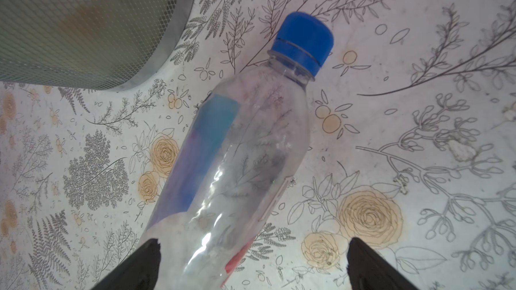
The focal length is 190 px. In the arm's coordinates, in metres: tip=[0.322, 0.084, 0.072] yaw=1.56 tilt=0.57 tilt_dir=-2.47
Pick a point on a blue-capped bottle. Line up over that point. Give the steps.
Blue-capped bottle: pixel (243, 150)
Spot straight below the gripper: (285, 208)
Gap right in the picture ≈ -0.007 m
Gap up in the picture ≈ 0.046 m
Picture right, in the arm's axes = (cos(yaw), sin(yaw)) = (cos(1.56), sin(1.56)) = (0.011, 1.000)
Picture up, in the arm's axes = (-sin(yaw), cos(yaw)) = (-1.000, 0.011)
Move = gap right · picture right + gap up · picture up = -0.007 · (0.011, 1.000) + 0.046 · (-1.000, 0.011) = (-0.046, -0.006) m
Target = tip + move = (0.322, 0.084) + (-0.046, -0.006) = (0.276, 0.078) m
Distance to move = √((-0.046)² + (-0.006)²) = 0.046 m
Already lined up (within 0.02 m)? 0.046 ≥ 0.02, so no
